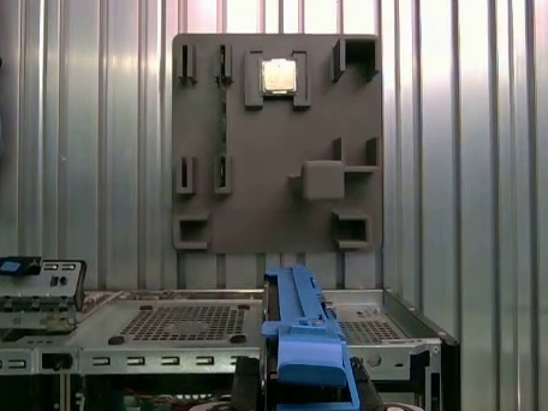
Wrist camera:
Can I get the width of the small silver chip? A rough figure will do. Roughly 0.03 m.
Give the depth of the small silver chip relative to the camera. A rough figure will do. Roughly 0.46 m.
